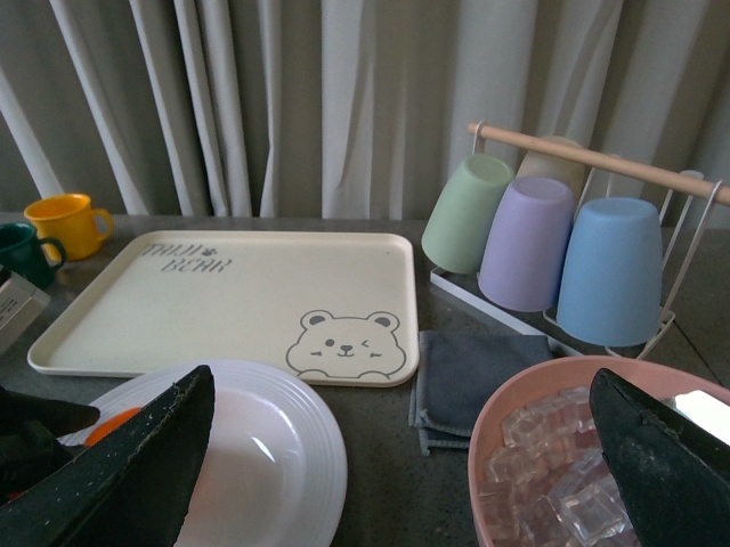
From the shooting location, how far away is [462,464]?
33.8 centimetres

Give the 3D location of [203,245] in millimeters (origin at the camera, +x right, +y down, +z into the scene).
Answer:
(-225, -47, 630)

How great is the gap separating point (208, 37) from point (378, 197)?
0.980ft

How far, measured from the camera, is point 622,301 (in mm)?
351

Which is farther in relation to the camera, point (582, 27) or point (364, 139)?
point (364, 139)

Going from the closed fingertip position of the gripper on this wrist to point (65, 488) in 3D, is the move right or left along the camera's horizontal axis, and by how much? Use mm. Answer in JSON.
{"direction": "left", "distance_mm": 51}

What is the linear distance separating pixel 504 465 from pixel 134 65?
0.658m

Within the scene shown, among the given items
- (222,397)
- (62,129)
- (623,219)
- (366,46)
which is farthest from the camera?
(62,129)

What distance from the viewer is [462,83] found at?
1.870 ft

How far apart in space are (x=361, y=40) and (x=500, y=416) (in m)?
0.446

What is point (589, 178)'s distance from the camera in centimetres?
44.8

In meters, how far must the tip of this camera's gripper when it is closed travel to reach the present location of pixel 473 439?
0.174

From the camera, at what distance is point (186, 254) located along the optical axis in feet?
2.002

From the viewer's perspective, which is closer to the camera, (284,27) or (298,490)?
(298,490)

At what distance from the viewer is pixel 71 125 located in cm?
67.0

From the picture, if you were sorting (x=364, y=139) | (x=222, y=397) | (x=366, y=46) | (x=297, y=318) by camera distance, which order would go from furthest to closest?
(x=364, y=139)
(x=366, y=46)
(x=297, y=318)
(x=222, y=397)

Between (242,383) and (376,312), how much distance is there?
6.73 inches

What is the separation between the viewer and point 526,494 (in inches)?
10.26

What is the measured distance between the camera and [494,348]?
0.425m

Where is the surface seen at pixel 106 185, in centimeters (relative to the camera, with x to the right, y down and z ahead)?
(-41.1, -14.9, 71.6)

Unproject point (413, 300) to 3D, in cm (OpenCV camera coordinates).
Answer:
(5.3, 2.3, 50.1)

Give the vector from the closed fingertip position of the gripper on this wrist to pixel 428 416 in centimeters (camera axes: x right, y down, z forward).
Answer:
(4.3, 8.8, 26.3)

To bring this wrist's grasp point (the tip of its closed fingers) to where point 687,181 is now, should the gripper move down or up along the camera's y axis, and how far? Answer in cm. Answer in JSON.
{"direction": "up", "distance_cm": 10.2}

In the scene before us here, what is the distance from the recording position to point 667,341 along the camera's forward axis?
0.457 m

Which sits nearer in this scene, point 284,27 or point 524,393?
point 524,393

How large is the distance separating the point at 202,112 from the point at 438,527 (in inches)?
22.11

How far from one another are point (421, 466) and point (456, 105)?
17.90 inches
